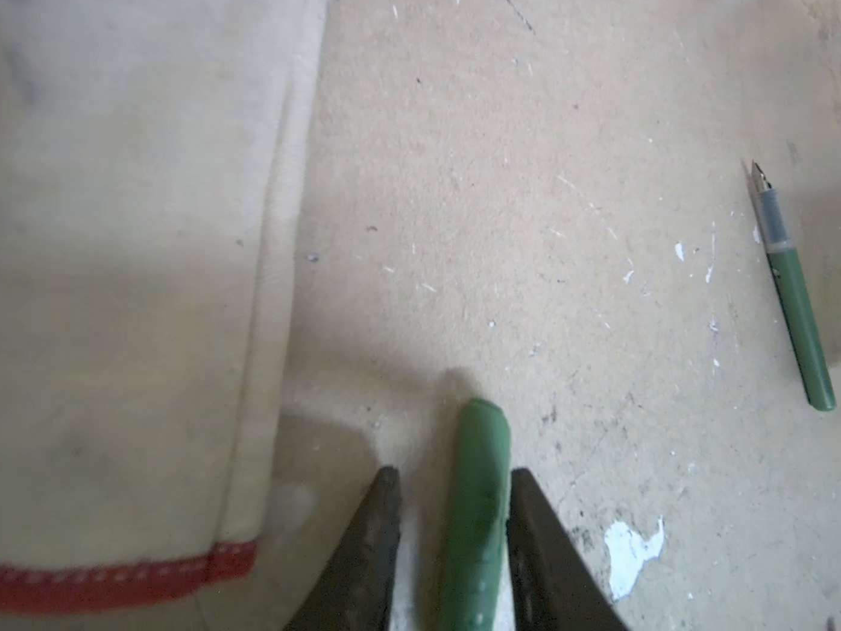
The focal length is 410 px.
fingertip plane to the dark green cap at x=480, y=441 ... 1 centimetre
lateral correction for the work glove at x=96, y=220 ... Left
